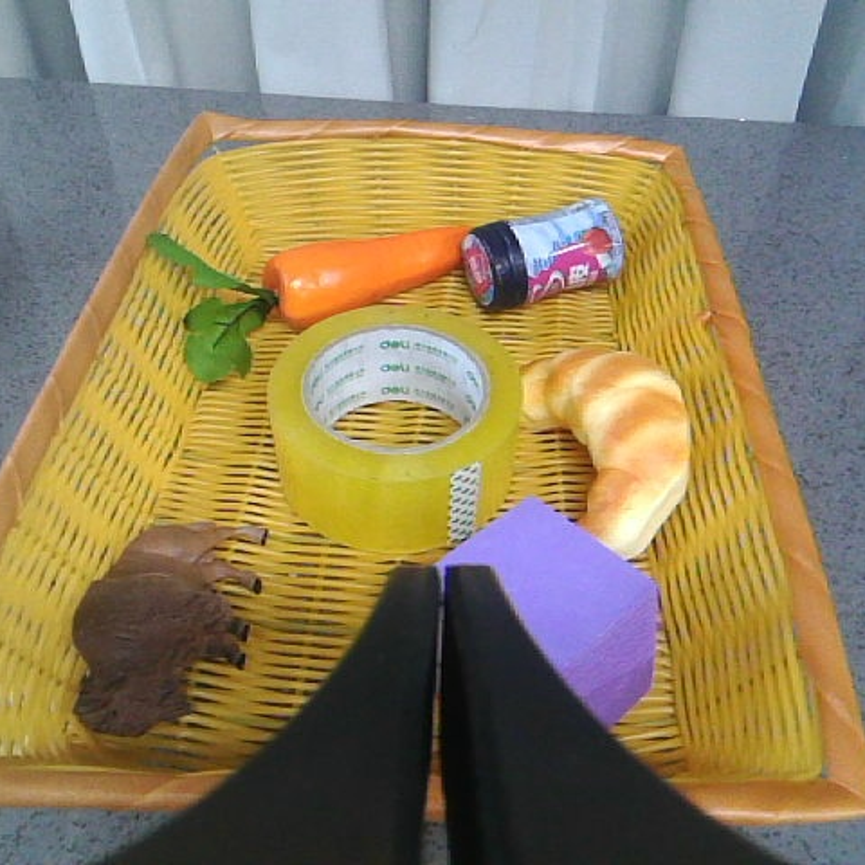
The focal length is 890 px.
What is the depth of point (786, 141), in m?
0.636
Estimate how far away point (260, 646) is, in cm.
33.9
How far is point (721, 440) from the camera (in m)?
0.366
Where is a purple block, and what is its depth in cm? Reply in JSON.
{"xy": [584, 602], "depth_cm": 28.2}
